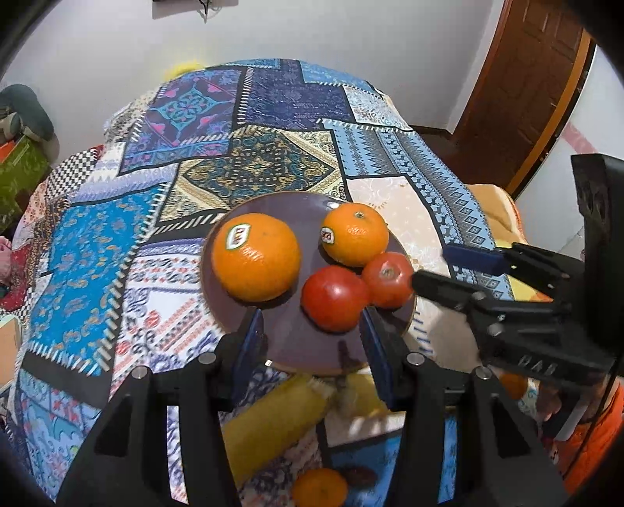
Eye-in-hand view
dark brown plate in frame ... yes
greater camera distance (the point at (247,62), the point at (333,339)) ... the point at (247,62)
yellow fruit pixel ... (273,422)
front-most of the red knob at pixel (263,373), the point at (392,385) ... no red knob visible
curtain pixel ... no curtain in this image
